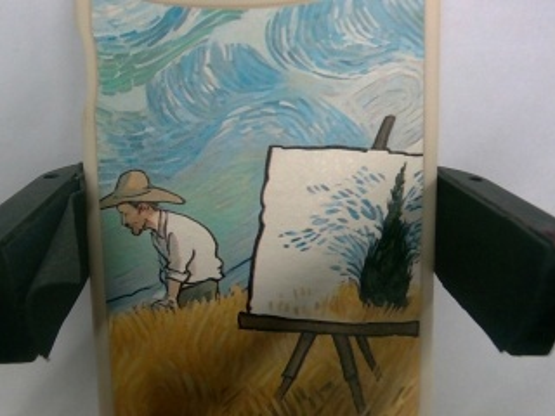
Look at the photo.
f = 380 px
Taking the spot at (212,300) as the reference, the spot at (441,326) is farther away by 36 mm.
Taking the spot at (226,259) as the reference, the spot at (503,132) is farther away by 31 mm.
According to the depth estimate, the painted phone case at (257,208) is 74 mm from the camera.
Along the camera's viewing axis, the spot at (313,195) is 76 mm out.
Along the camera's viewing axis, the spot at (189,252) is 73 mm out.
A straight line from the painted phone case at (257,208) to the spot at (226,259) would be 12 mm long.
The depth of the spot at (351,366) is 83 mm.
